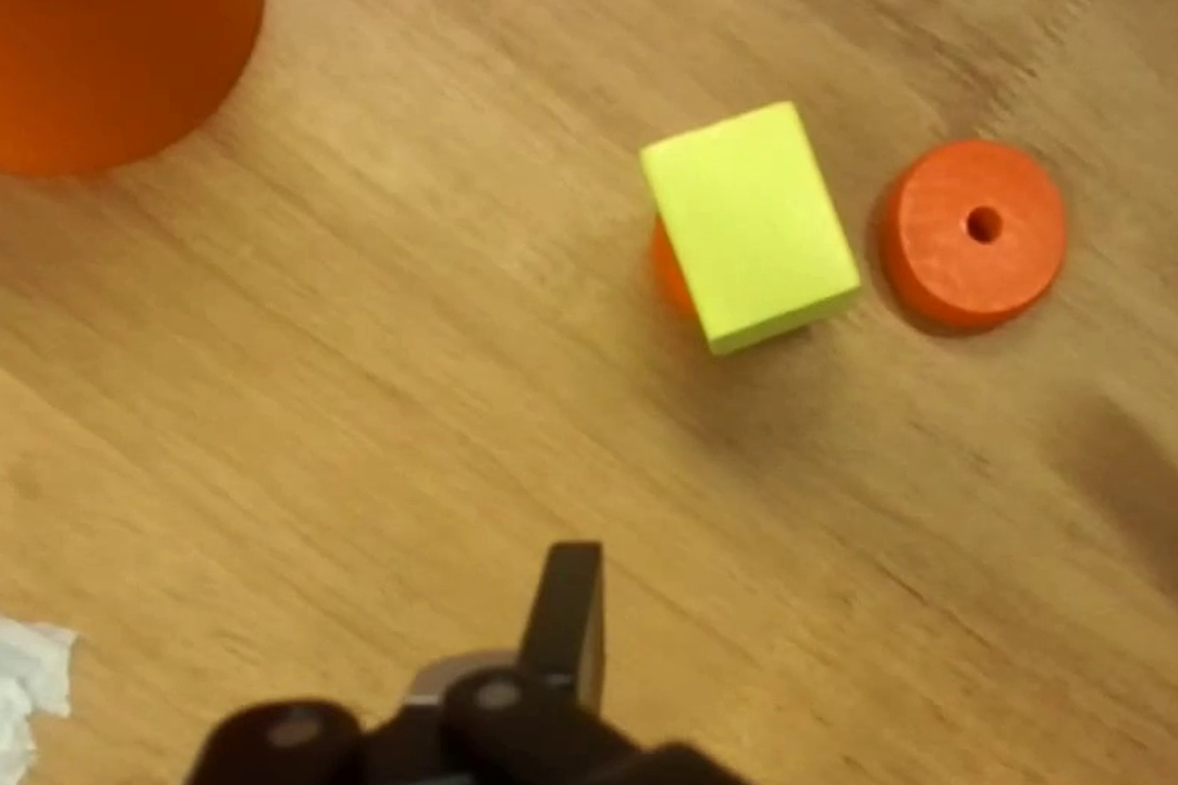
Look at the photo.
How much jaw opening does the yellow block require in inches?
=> 1.1
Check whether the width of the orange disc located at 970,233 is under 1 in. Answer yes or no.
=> no
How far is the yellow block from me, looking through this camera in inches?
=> 7.4
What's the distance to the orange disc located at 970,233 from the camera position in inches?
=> 9.1
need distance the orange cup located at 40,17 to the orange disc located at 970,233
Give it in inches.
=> 6.6
